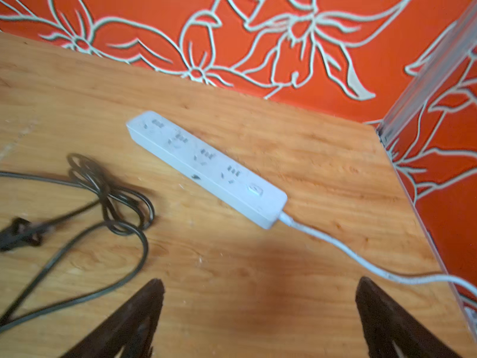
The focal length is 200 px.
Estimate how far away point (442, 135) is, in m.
0.360
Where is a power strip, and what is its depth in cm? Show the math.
Position in the image: (213, 170)
Edges: (135, 117), (279, 214)
Size in the image = √((279 − 135)² + (214 − 117)²) = 174 px
Real size ≈ 23.3 cm
Distance = focal length × real size ÷ size in the image = 200 × 23.3 ÷ 174 = 26.8 cm
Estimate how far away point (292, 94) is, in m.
0.475
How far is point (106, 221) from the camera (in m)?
0.202
